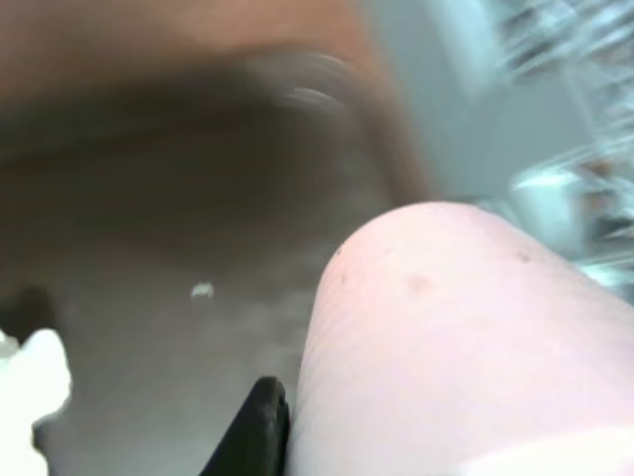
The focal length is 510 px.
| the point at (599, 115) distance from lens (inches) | 6.8 |
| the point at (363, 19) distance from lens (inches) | 10.0 |
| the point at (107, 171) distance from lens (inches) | 8.2 |
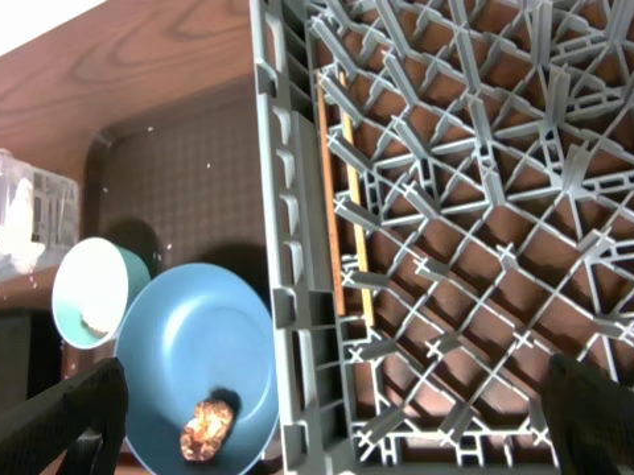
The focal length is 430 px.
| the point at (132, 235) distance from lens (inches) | 20.9 |
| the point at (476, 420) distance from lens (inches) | 12.5 |
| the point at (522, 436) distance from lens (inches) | 12.1 |
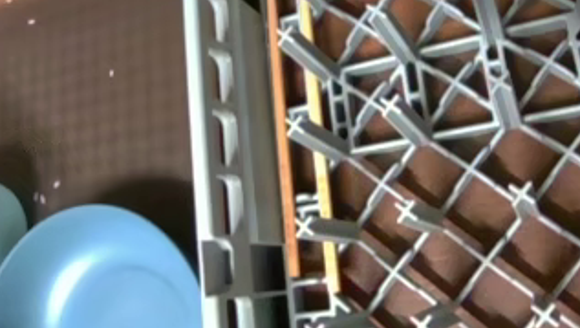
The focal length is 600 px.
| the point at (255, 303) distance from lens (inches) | 13.6 |
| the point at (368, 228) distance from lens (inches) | 14.8 |
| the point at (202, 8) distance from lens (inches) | 13.9 |
